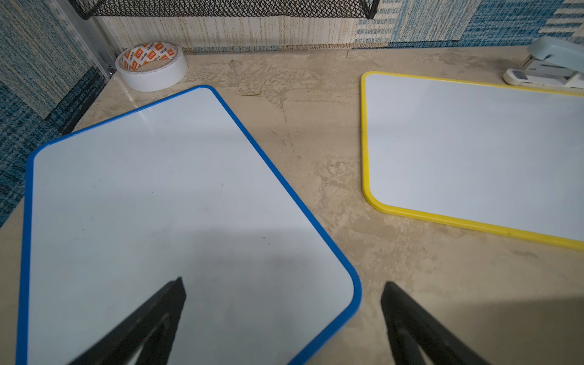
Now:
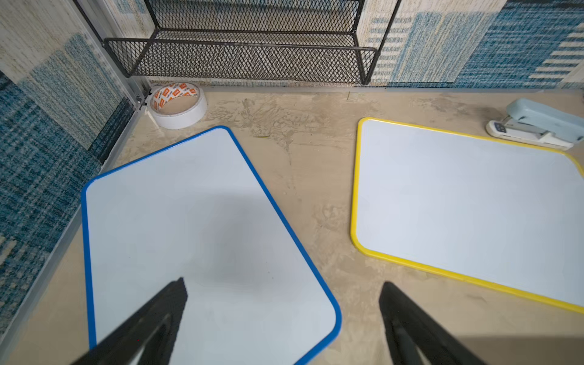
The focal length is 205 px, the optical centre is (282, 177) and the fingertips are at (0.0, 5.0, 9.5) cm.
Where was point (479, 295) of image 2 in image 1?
[529, 250]
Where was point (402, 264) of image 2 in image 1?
[430, 219]
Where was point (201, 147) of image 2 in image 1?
[180, 106]
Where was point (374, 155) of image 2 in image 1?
[382, 107]
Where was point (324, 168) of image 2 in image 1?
[326, 123]
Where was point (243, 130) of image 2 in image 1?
[230, 90]
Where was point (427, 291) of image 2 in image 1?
[464, 251]
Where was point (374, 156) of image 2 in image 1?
[382, 109]
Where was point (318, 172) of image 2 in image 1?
[319, 128]
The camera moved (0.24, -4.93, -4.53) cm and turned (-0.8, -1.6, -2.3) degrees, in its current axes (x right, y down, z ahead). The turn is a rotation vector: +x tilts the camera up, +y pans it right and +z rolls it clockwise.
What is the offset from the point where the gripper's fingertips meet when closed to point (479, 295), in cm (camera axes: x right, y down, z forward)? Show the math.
Same point in image 1: (529, 250)
Lens distortion: small
Corrected for the turn = (529, 250) rotated by (0.8, 1.6, 2.3) degrees = (539, 260)
Disparity in x = 539 − 479 = 60 px
Pixels from centre = 539 − 282 = 257 px
Depth = (focal length × move right − pixels from centre × move ahead) ÷ disparity = (205 × 0.24 − 257 × (-4.53)) ÷ 60 = (49.2 − (-1164.21)) ÷ 60 = 1213.41 ÷ 60 = 20.2 cm
Right of the camera ≈ 19.5 cm
Down from the camera ≈ 10.9 cm
Offset = (right, down, depth) − fingertips = (19.5, 10.9, 20.2) − (0.0, 5.0, 9.5) = (19.5, 5.9, 10.7) cm
Between the fingers? no
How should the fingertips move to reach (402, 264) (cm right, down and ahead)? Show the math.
Same point in image 1: (430, 219)
Lens distortion: small, but non-square pixels can throw off triangulation
Depth ≈ 21.7 cm
Right of the camera ≈ 12.8 cm
Down from the camera ≈ 8.7 cm
Offset = (right, down, depth) − fingertips = (12.8, 8.7, 21.7) − (0.0, 5.0, 9.5) = (12.8, 3.7, 12.2) cm
Between the fingers? no
